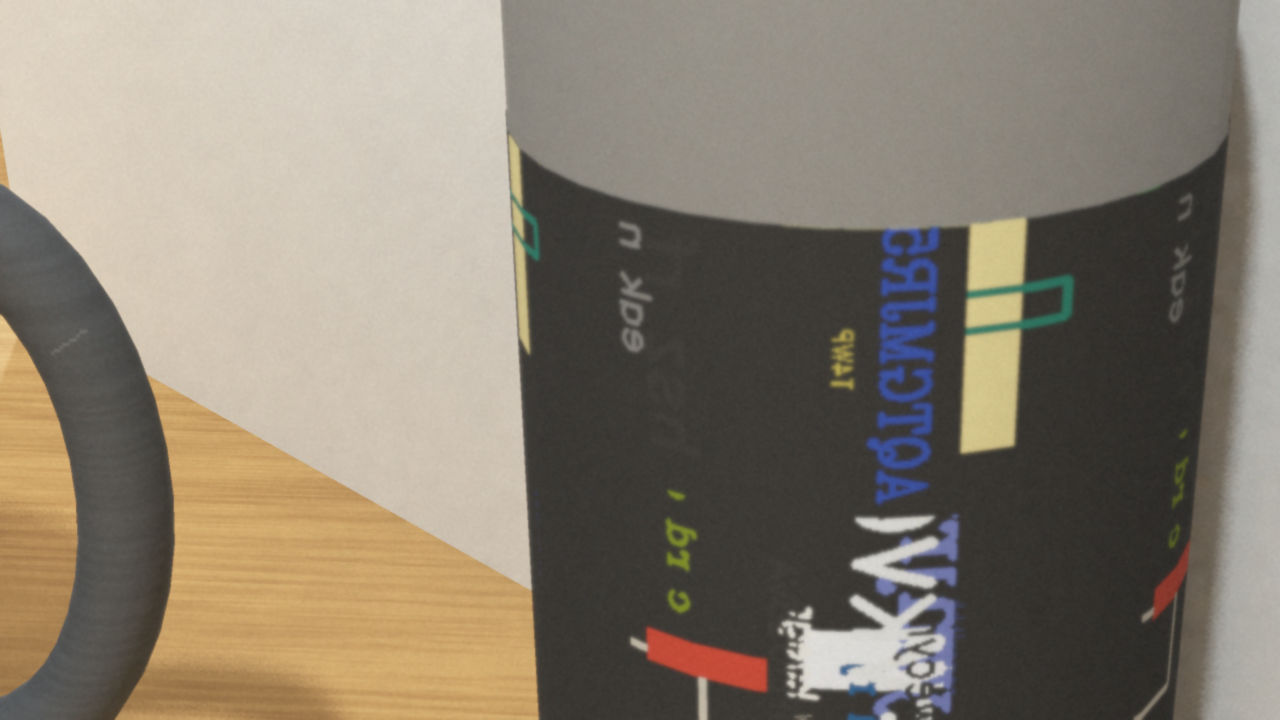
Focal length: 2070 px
**Which of the point at [412, 57] and the point at [47, 48] is at the front, depth-wise?**
point at [412, 57]

**Which is nearer to the camera, would you say: the point at [1008, 626] or the point at [199, 7]?**
point at [1008, 626]

**Which is closer to the camera if you compare the point at [363, 599] and the point at [741, 271]?**
point at [741, 271]

**Can you estimate how far the point at [412, 57] is from the point at [47, 48] (centimeters)?**
11.3

**Quick one: depth of the point at [1177, 445] (centimeters)?**
17.8

**How far is the point at [741, 271] to the point at [1008, 626] (centimeters)?**
3.9

